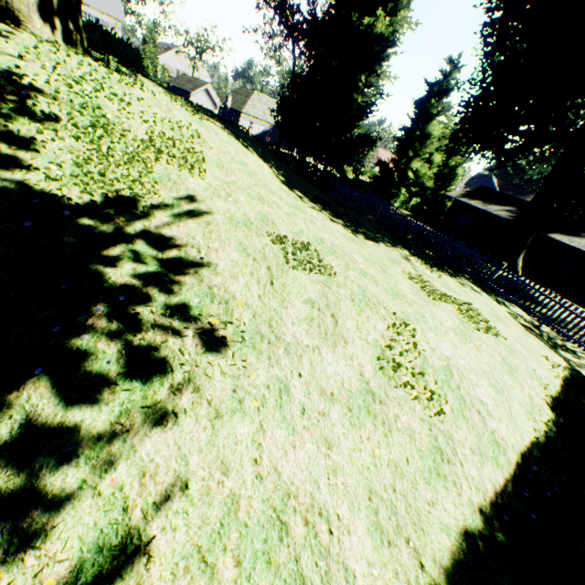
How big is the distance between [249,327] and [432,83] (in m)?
40.9

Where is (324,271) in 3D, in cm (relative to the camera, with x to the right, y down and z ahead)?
(64, -44, 593)

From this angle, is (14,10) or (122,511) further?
(14,10)

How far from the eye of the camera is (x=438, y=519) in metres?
4.10

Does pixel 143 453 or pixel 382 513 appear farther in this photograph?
pixel 382 513

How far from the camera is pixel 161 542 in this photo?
267 cm

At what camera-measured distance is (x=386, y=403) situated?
14.9 ft

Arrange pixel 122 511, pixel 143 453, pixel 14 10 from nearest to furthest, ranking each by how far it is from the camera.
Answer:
pixel 122 511, pixel 143 453, pixel 14 10

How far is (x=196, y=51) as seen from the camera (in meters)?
62.8

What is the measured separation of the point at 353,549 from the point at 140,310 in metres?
3.88

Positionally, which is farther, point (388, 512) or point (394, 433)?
point (394, 433)

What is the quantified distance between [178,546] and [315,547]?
1.47 meters

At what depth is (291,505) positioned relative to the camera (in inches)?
130

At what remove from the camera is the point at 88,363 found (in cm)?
321

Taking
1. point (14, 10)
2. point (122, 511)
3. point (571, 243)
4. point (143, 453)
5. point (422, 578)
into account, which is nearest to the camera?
point (122, 511)

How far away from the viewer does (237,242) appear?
5.29m

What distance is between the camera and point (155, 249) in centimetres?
488

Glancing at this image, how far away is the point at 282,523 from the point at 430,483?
2.50 meters

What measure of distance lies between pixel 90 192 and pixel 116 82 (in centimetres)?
510

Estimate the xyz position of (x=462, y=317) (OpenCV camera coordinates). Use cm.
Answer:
(459, 68, 788)

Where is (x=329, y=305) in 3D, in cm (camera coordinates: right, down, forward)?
(65, 23, 516)

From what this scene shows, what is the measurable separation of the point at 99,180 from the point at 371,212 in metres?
16.2

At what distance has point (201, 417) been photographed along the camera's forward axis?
3.32 m
